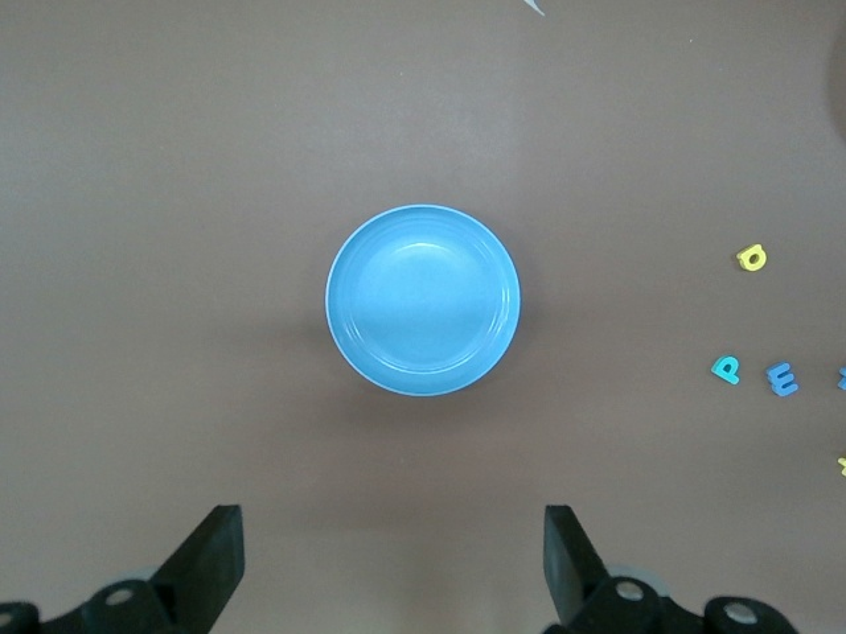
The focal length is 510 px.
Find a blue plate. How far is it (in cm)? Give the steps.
Location: (421, 287)
Endpoints: (355, 232), (490, 368)
Apparent size = √((490 − 355)² + (368 − 232)²) = 192 px
Actual size ≈ 19.6 cm
Depth = focal length × actual size / apparent size = 510 × 19.6 / 192 = 52.1 cm
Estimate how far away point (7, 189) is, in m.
0.512
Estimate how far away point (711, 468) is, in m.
0.592
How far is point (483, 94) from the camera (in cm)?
50.5
